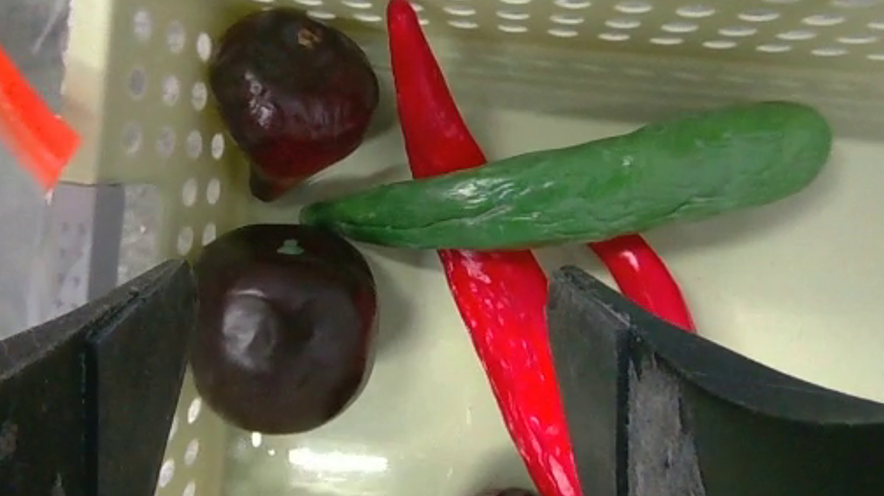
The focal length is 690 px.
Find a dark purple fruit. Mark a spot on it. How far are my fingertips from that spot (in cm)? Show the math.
Where the fingertips would meet: at (382, 272), depth ≈ 14.9 cm
Dark purple fruit: at (281, 347), depth ≈ 18.4 cm
Ahead = object depth − fingertip depth = 18.4 − 14.9 = 3.5 cm
Right of the fingertips ≈ -2.8 cm
Down from the fingertips ≈ 2.4 cm
Distance = √(ahead² + right² + down²) = √(3.5² + (-2.8)² + 2.4²) = 5.1 cm
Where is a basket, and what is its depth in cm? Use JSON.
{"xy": [569, 37], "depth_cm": 20.8}
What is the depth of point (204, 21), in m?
0.20
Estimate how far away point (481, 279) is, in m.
0.21
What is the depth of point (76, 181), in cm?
16.4
